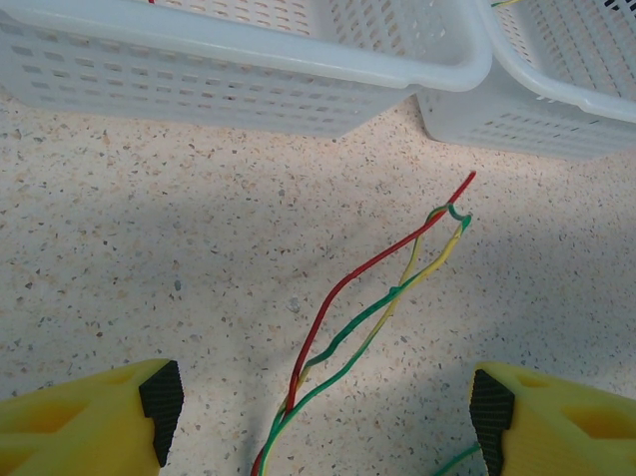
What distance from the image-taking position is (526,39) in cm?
43.3

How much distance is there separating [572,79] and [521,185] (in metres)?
0.153

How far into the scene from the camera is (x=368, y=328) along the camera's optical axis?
0.232m

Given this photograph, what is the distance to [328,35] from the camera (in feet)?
0.982

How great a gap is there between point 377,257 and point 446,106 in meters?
0.123

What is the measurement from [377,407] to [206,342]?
0.101 metres

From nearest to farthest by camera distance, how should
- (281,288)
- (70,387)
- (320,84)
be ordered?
(70,387) → (320,84) → (281,288)

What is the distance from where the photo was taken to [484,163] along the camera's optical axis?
33.3cm

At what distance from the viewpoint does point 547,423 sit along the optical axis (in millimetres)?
63

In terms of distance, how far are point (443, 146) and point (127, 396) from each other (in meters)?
0.304

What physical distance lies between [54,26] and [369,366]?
0.206m

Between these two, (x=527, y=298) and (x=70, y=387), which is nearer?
(x=70, y=387)

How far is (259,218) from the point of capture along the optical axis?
0.232 metres

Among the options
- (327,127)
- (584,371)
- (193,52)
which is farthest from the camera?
(584,371)

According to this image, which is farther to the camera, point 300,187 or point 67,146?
point 300,187

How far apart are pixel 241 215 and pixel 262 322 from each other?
0.209ft

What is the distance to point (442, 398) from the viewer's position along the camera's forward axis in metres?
0.233

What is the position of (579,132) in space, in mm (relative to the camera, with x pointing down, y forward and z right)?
(-81, 294, 200)

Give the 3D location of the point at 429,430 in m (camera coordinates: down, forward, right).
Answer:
(0.111, 0.222, 0.064)

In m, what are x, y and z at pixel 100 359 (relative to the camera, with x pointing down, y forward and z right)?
(0.055, 0.175, -0.099)

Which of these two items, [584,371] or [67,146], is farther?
[584,371]

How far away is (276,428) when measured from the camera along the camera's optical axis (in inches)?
7.49

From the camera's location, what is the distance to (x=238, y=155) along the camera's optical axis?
0.243 meters
